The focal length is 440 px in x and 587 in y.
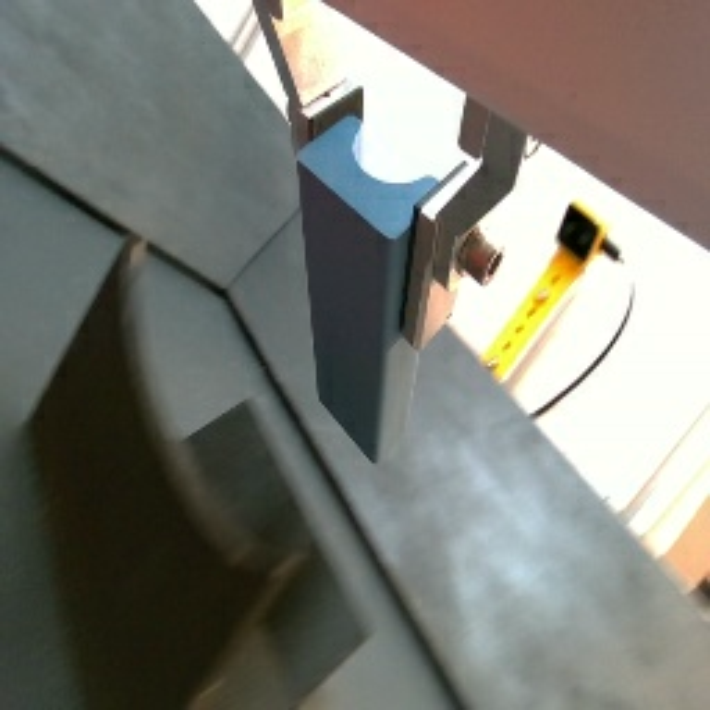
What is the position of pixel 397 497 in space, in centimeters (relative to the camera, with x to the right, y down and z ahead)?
(4.2, 8.5, 35.3)

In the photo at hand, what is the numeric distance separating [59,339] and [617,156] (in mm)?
252

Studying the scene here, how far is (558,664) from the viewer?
297mm

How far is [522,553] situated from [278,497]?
0.712 ft

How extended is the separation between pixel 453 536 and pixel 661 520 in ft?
0.720

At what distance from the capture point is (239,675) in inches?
6.53

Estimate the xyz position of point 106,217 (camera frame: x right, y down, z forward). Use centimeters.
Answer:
(-20.1, -8.8, 36.1)

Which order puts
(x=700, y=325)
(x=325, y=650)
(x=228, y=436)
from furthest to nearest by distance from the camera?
(x=700, y=325) > (x=228, y=436) > (x=325, y=650)

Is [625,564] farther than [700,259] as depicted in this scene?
No

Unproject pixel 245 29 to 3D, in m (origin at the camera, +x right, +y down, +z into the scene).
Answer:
(-0.213, -0.519, 0.906)

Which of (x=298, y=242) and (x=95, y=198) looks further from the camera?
(x=298, y=242)

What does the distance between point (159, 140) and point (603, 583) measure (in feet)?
1.550

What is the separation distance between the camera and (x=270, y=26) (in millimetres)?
115

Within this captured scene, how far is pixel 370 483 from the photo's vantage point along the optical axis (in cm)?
35.7

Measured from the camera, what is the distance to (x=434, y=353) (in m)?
0.452

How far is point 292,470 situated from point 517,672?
188 mm

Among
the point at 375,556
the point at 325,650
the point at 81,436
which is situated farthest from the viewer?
the point at 375,556

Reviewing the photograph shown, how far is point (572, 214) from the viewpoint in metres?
0.465

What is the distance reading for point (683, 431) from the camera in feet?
1.335

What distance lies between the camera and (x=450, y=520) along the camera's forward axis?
34.7 cm

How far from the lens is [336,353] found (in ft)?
0.520

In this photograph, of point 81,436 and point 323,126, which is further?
point 81,436
